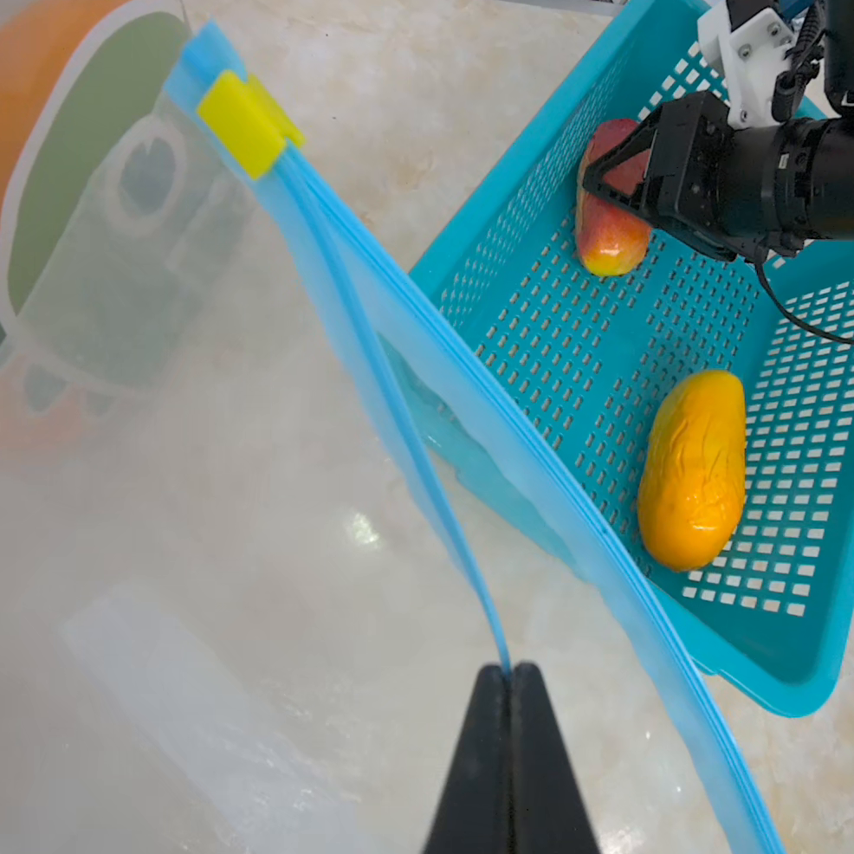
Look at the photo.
(1) will need to grip the yellow-orange oval fruit at (689, 504), how wide is it
No need to be exact.
Solution: It measures about 58 millimetres.
(2) Longest visible extent of the yellow-orange oval fruit at (689, 504)? No need to be exact.
Solution: around 110 millimetres
(3) For the log: distance between the yellow-orange oval fruit at (689, 504) and the teal basket at (585, 346)? No need to be exact.
Solution: I get 118 millimetres.
